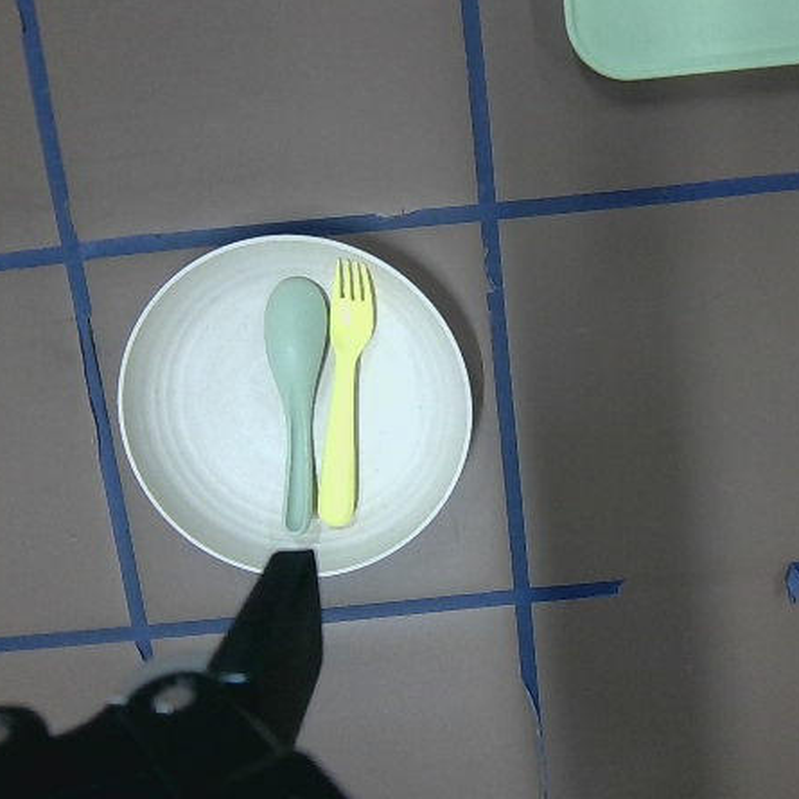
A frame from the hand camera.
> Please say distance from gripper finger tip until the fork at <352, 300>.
346 mm.
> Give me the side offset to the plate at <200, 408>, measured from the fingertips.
Left by 204 mm.
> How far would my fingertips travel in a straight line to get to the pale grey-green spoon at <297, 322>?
357 mm.
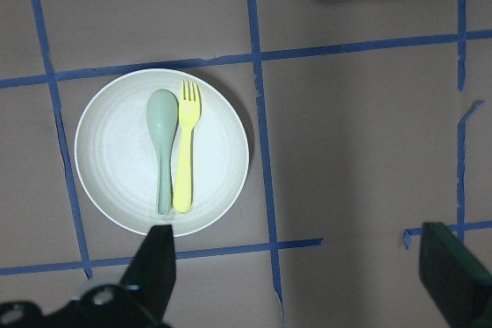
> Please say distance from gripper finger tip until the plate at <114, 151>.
394 mm.
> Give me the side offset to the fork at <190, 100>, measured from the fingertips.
Left by 108 mm.
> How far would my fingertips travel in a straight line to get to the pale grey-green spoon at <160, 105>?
355 mm.
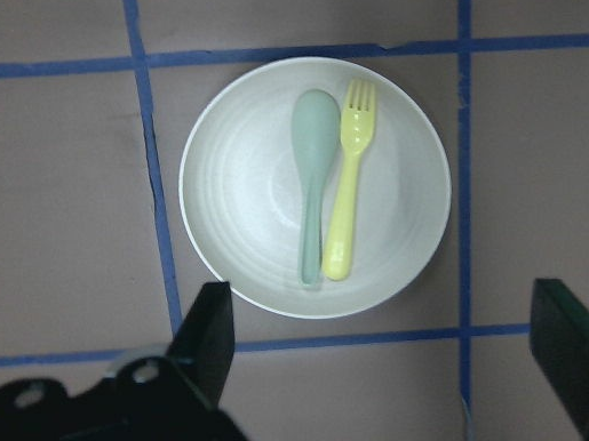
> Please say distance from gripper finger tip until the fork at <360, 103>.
254 mm.
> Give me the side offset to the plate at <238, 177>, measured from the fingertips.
Left by 99 mm.
